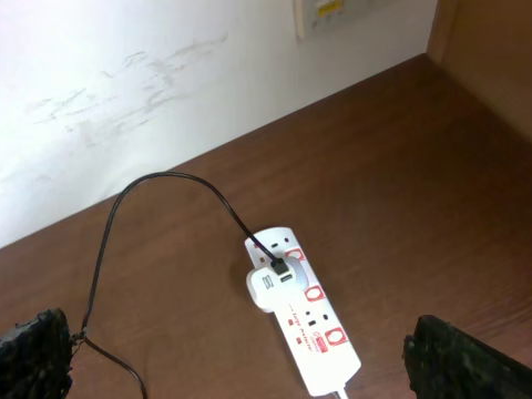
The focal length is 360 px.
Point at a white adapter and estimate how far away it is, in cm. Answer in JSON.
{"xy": [288, 295], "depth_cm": 41.6}
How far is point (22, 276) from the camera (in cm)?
55.9
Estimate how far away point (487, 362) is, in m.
0.067
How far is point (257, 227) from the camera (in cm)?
52.2
